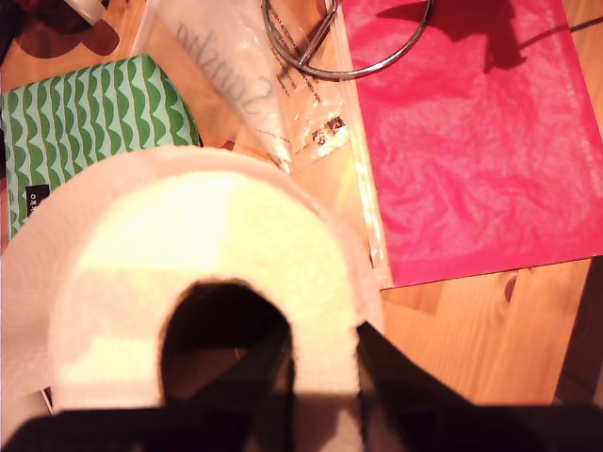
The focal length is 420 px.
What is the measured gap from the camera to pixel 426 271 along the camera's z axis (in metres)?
0.304

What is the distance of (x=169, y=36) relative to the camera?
14.37 inches

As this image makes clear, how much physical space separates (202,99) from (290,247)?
0.282m

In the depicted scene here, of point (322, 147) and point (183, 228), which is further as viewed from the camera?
point (322, 147)

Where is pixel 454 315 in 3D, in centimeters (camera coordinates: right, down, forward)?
(10.3, 5.9, 29.9)

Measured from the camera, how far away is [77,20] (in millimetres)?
366

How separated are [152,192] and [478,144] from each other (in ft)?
0.862

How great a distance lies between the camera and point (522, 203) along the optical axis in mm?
299

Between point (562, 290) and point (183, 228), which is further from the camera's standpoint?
point (562, 290)

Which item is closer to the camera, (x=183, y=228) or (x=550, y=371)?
(x=183, y=228)

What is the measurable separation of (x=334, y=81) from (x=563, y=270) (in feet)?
0.707

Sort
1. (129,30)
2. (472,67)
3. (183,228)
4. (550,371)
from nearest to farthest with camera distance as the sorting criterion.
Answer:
(183,228) → (550,371) → (472,67) → (129,30)

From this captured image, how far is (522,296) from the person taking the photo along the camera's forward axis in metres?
0.293

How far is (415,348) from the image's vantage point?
30.1 cm

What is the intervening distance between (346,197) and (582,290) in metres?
0.172

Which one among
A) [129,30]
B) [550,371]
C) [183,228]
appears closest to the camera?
[183,228]

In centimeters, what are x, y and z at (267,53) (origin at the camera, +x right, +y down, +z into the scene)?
(-3.3, -14.5, 34.8)

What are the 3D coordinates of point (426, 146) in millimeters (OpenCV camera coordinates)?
(88, -63, 316)

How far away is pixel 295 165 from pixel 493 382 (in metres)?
0.210

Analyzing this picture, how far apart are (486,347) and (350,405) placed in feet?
0.730

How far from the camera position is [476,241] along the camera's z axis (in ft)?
0.987

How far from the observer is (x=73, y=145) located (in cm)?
32.6

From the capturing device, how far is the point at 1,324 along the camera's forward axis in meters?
0.119
